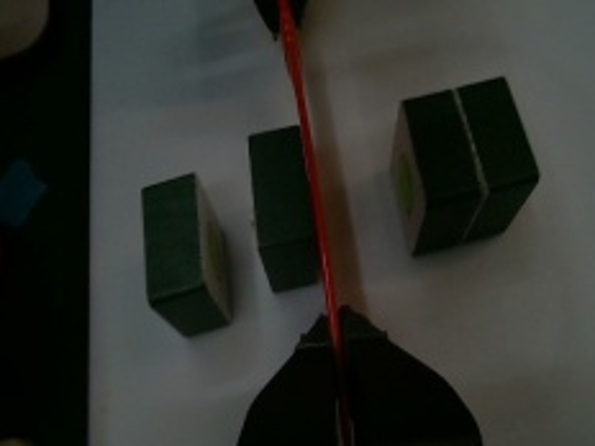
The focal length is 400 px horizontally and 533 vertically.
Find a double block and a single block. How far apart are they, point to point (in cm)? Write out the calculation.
Double block: pixel (462, 165), depth ≈ 14.3 cm
Single block: pixel (280, 208), depth ≈ 14.2 cm
Difference across the image ≈ 6.7 cm
Depth difference = 14.3 − 14.2 = 0.1 cm
Distance = √(difference across the image² + depth difference²) = √(6.7² + 0.1²) = 6.7 cm
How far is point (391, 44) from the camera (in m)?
0.210
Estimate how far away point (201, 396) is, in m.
0.165
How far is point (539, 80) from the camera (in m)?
0.201
